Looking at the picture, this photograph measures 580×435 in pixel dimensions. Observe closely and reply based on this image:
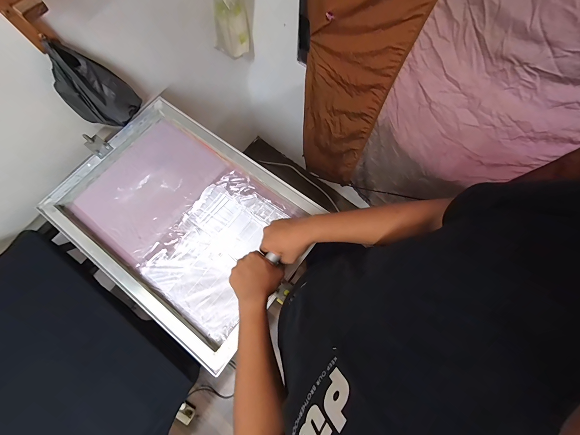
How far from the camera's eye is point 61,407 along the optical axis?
2.014 feet

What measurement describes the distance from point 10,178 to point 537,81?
1.353m

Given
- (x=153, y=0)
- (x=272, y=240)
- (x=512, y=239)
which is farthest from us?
(x=153, y=0)

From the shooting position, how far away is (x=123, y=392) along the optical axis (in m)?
0.584

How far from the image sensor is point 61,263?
2.195ft

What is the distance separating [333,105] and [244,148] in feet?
3.134

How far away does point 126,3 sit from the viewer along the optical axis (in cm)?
78.4

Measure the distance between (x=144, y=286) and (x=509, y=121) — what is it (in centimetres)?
97.3

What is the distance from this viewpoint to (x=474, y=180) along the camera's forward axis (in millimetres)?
783

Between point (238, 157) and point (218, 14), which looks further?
point (218, 14)

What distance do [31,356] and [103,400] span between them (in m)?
0.227

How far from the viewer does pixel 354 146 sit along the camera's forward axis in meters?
1.085

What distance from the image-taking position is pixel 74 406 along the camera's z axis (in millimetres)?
620

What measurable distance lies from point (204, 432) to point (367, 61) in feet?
5.658

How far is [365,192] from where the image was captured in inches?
52.32

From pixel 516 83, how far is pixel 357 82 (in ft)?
1.355

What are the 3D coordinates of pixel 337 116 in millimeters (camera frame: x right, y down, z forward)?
(187, -398, 1019)

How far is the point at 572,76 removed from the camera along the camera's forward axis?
49.1 cm

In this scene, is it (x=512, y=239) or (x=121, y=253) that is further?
(x=121, y=253)

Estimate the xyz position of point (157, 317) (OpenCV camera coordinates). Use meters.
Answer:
(-0.313, 0.237, 0.609)

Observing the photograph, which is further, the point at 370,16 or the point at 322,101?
the point at 322,101

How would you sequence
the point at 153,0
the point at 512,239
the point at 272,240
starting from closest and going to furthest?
the point at 512,239, the point at 272,240, the point at 153,0

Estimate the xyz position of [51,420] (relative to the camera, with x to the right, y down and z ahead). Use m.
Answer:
(-0.577, 0.491, 0.624)
